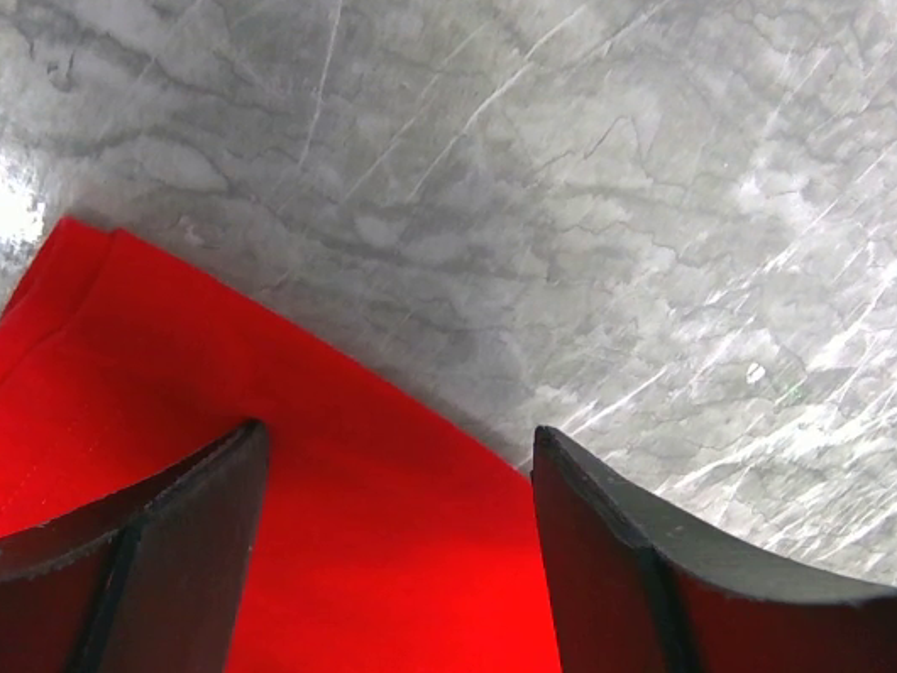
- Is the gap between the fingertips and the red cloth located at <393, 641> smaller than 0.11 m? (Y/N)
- Y
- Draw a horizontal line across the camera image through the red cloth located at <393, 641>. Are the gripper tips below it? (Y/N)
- N
